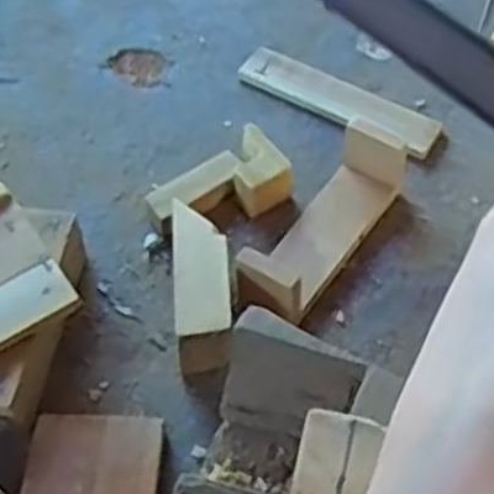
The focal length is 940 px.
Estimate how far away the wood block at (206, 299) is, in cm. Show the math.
Opposite edges: (182, 202), (188, 377)
Physical size ≈ 15.7 cm
Size in pixels = √((188 - 182)² + (377 - 202)²) = 175 px
Distance from the camera = focal length · physical size / size in pixels = 940 · 15.7 / 175 = 84.3 cm
